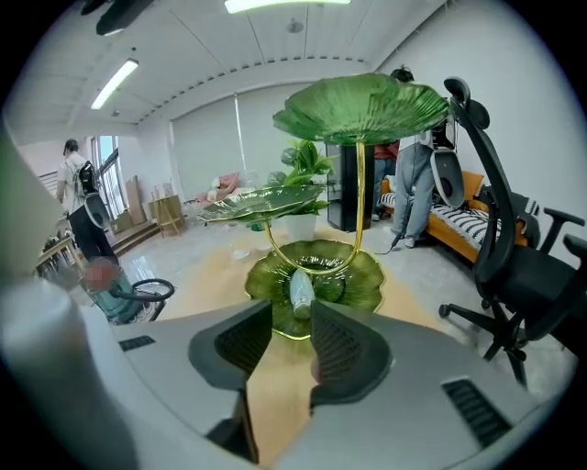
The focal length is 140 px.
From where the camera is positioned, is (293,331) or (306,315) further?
(306,315)

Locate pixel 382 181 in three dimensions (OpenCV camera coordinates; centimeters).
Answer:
(119.0, -68.5, 160.2)

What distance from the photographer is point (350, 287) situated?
228 millimetres

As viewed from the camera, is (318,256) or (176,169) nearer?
(318,256)

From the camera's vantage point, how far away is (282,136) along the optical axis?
2401 mm

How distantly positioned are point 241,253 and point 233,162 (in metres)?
2.881

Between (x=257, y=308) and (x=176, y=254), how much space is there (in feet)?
6.812

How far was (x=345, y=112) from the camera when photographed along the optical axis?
78mm

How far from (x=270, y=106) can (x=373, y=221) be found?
2.828 m

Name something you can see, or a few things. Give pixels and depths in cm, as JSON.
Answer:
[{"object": "pale packet", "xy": [300, 292], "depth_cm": 20.2}]

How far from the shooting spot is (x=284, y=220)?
1.355ft

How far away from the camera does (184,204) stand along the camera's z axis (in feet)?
8.692

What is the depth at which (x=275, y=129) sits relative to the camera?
2344 millimetres

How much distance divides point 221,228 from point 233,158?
4.915ft

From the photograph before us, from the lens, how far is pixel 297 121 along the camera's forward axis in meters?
0.099

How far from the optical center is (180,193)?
109.80 inches

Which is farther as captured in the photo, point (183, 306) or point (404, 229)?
point (404, 229)

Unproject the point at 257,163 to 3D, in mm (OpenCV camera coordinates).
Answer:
(-735, -1417, 2636)
